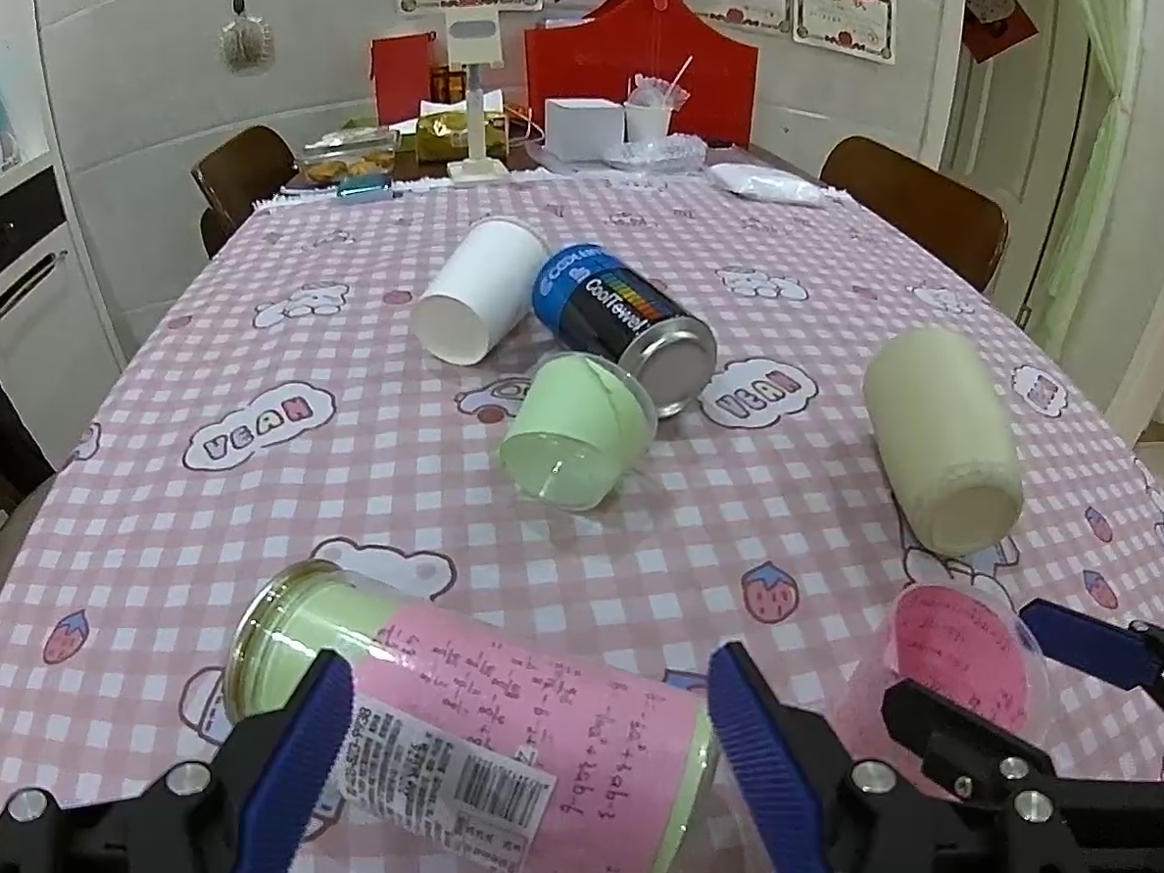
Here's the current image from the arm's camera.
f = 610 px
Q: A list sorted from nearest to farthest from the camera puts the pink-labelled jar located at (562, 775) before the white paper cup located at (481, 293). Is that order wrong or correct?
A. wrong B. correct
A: B.
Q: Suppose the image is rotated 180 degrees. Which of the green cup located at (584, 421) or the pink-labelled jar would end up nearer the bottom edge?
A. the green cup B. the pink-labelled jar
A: A.
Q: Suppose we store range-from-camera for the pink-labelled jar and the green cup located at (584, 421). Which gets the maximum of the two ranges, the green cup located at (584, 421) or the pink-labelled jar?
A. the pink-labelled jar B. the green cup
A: B.
